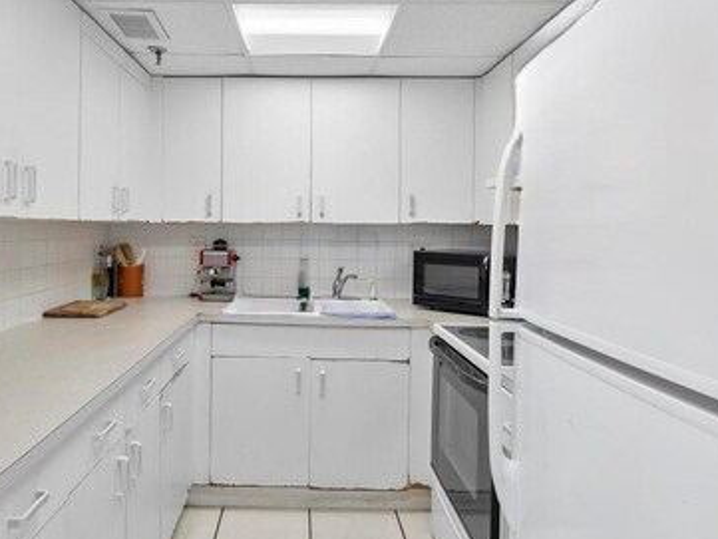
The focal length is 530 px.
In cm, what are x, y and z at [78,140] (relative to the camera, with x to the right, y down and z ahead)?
(-111, -51, 191)

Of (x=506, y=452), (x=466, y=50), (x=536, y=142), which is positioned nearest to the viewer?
(x=536, y=142)

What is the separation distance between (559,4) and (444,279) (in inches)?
55.4

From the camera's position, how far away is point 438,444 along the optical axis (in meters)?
2.32

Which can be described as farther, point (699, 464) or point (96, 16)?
point (96, 16)

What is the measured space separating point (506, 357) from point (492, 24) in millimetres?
1434

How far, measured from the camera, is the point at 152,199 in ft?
9.10

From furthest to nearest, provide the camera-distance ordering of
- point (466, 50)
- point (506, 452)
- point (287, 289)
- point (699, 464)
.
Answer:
point (287, 289)
point (466, 50)
point (506, 452)
point (699, 464)

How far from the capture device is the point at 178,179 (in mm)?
2847

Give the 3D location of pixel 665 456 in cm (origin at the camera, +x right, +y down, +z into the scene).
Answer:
(35, 22, 68)

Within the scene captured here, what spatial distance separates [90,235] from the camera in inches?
108

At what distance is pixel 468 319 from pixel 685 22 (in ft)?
7.06

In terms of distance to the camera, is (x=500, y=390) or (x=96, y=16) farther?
(x=96, y=16)

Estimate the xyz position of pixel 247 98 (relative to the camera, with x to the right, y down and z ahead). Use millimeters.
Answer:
(-640, -971, 2848)

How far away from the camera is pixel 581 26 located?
85 cm

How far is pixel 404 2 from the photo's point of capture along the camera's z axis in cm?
199

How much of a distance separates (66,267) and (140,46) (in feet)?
3.74

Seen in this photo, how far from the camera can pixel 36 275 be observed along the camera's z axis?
7.09ft

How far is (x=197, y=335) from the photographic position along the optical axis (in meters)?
2.56

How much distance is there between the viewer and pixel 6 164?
1.41 m

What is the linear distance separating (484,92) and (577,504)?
2438 mm

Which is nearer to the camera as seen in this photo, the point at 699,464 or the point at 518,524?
the point at 699,464

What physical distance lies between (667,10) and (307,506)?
2.54 m
